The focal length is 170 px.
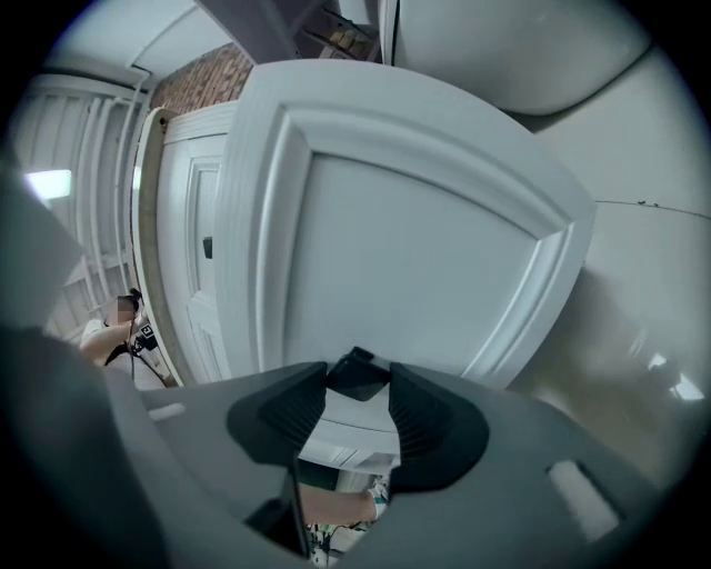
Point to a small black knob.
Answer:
(359,376)

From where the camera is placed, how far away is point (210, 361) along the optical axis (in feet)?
0.931

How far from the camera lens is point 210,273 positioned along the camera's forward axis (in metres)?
0.200
